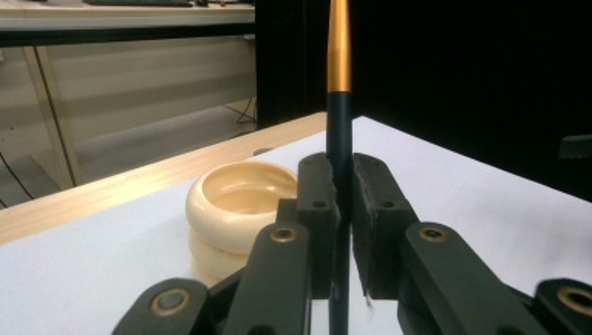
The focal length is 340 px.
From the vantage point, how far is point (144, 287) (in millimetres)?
298

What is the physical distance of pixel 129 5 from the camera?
137.7cm

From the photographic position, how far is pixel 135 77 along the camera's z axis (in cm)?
142.9

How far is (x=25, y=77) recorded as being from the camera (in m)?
1.15

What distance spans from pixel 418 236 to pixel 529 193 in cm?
52.7

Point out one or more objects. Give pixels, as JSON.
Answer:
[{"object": "slim brush", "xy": [337, 138]}]

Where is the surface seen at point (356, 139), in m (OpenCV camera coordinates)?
(0.109, -0.050, 0.597)

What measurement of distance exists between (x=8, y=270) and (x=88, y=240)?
0.06 m

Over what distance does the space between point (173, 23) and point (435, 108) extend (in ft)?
2.93

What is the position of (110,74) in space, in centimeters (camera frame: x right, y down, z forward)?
(-73.9, -37.1, 135.2)

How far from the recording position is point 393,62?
1172mm

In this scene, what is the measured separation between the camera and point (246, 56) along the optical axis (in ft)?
5.95

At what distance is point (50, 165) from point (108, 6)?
69.3cm

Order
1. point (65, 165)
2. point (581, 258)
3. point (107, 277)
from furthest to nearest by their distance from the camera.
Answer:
point (65, 165) > point (581, 258) > point (107, 277)

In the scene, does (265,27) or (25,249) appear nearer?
(25,249)

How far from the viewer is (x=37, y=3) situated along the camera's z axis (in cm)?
117.7

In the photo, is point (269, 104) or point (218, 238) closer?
point (218, 238)

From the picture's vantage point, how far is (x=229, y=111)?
2.28 metres
